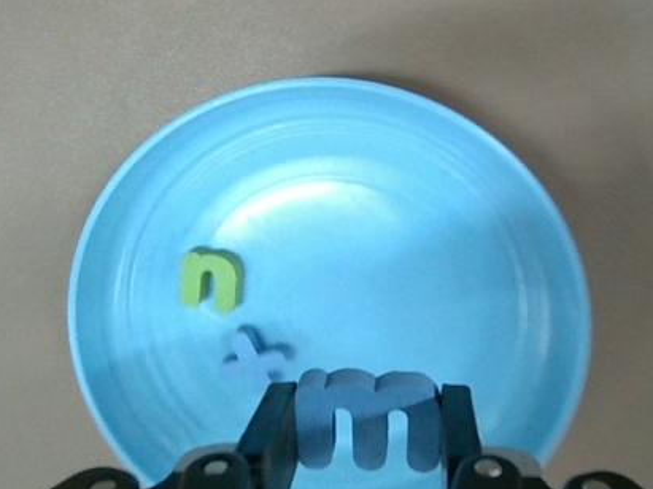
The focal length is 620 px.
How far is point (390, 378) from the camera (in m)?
0.152
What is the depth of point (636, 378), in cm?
26.7
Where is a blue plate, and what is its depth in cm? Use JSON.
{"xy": [394, 242], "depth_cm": 25.0}
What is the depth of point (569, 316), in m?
0.238
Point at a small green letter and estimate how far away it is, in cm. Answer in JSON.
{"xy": [212, 272], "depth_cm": 24.5}
